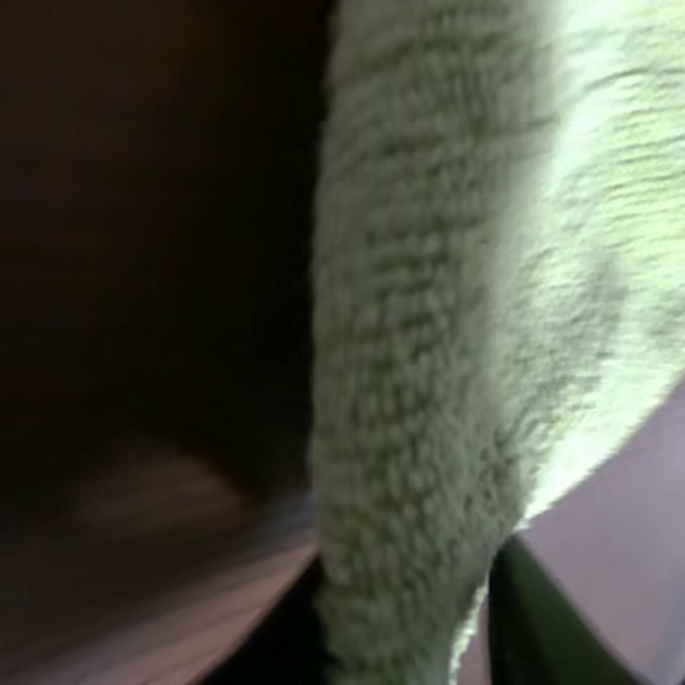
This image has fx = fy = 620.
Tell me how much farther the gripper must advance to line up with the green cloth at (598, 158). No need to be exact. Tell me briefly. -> The green cloth at (598, 158) is 55 millimetres ahead.
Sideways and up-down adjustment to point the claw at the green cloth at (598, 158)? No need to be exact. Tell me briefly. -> 36 millimetres to the right and 51 millimetres up.
